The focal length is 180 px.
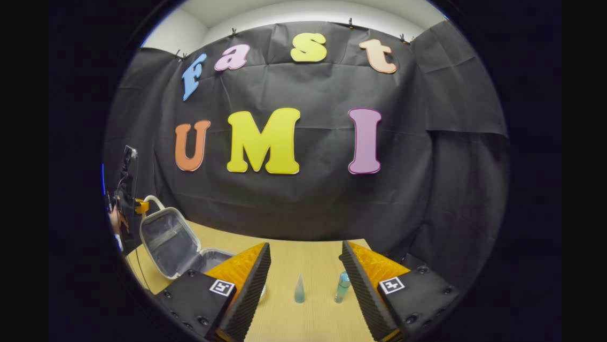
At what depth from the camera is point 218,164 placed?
2.690 ft

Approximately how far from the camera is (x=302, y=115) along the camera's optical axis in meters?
0.752

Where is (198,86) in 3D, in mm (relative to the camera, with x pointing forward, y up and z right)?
(784, 579, -611)

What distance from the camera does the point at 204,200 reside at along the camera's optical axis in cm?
85.6

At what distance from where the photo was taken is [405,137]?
0.737 m

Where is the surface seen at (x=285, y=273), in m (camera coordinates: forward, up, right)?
(0.545, -0.429, -0.066)

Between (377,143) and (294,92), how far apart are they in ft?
1.513

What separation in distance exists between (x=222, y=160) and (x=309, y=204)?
0.494m

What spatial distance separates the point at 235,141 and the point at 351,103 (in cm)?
57.9

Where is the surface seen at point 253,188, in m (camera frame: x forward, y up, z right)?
(0.813, -0.092, -0.241)

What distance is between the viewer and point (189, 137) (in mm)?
829

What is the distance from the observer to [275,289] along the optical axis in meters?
0.448

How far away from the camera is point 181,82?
79.3 centimetres

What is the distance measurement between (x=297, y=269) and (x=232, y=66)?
114.2cm

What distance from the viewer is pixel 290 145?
0.772 m

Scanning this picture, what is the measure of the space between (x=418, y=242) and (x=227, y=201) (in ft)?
3.785

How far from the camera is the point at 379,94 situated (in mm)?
709

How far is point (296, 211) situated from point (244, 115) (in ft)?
1.902
